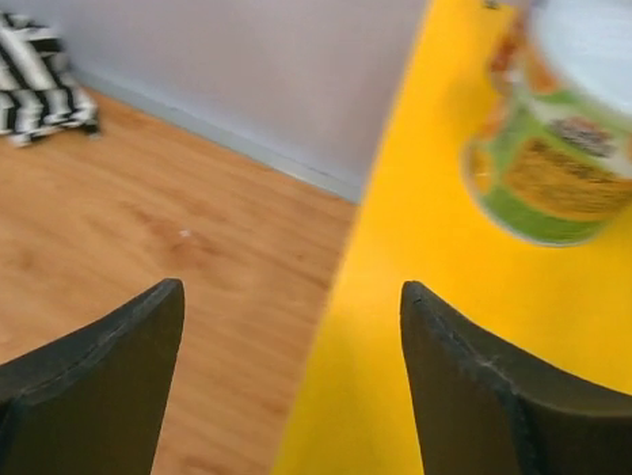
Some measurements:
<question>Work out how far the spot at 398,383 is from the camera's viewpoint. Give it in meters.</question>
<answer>0.199</answer>
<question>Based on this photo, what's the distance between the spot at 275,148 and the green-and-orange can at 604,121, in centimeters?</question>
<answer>54.5</answer>
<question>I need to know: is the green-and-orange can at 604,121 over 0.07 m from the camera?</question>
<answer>yes</answer>
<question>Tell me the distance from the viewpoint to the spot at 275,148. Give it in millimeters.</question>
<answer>688</answer>
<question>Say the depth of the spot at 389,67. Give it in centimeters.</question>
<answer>51.7</answer>
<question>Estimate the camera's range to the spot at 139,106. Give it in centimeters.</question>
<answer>71.1</answer>
